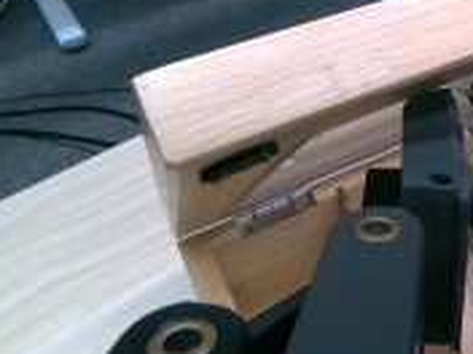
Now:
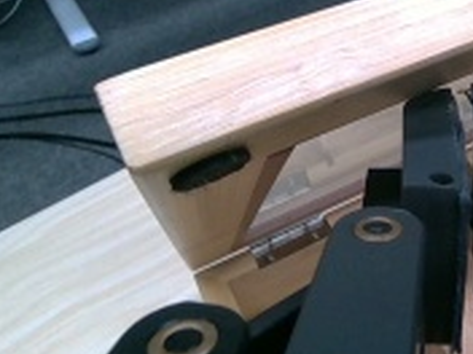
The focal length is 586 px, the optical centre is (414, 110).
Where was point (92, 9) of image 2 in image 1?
[81, 7]
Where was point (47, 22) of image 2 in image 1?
[34, 20]
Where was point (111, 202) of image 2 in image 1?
[96, 181]
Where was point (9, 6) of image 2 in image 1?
out of view
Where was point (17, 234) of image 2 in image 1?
[0, 211]
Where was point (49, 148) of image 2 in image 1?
[34, 145]
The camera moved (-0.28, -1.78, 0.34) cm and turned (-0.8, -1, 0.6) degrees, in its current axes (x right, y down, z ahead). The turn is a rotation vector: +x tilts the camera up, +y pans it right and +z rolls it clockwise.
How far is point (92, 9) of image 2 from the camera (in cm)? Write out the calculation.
Match in image 1: (81, 7)
Lens distortion: small
With the camera's turn undone = (81, 7) rotated by (0.8, 1, -0.6) degrees = (92, 3)
Parallax in y = 3 - 9 = -6 px, too small to triangulate
Estimated depth ~ 174.9 cm
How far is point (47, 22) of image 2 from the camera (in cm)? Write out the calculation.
Match in image 1: (34, 20)
Lens distortion: small
With the camera's turn undone = (34, 20) rotated by (0.8, 1, -0.6) degrees = (47, 17)
Parallax in y = 17 - 22 = -5 px, too small to triangulate
Estimated depth ~ 169.7 cm
